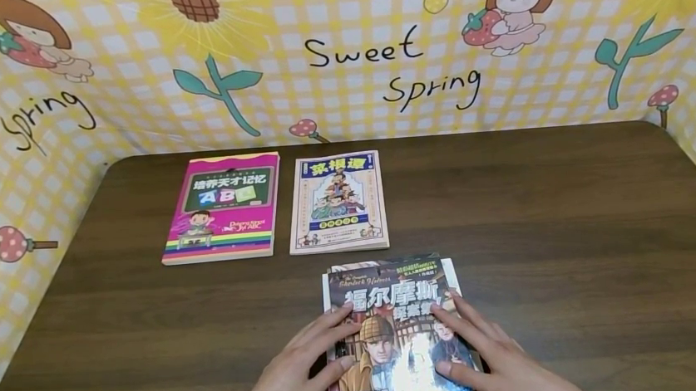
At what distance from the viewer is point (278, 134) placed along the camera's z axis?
73.4 centimetres

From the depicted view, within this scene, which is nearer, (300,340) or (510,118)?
(300,340)

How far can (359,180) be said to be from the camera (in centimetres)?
65.9

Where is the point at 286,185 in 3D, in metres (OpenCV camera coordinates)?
(-0.102, -0.018, 0.683)

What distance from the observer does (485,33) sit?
57.2cm

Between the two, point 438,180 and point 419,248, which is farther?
point 438,180

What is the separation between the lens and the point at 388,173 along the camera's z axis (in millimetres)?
690

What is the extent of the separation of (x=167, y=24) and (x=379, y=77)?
29.2 cm

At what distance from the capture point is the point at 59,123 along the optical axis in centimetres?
68.1

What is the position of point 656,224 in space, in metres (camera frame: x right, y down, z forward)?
(0.451, 0.046, 0.566)

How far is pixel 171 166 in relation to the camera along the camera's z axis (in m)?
0.755

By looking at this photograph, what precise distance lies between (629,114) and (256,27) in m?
0.657

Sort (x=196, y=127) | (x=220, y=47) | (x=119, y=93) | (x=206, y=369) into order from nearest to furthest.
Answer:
1. (x=206, y=369)
2. (x=220, y=47)
3. (x=119, y=93)
4. (x=196, y=127)

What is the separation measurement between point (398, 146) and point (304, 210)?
8.88 inches

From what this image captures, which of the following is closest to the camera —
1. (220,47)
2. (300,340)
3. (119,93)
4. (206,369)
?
(300,340)

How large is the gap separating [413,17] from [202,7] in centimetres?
26.1

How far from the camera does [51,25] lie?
52.5 cm

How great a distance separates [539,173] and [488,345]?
0.367m

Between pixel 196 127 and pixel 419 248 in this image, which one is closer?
pixel 419 248

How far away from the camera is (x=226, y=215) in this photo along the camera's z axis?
0.635m

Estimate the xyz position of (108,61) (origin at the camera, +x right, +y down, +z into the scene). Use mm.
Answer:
(-322, -201, 571)

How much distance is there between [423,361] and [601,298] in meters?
0.261

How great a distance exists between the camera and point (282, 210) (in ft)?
2.127
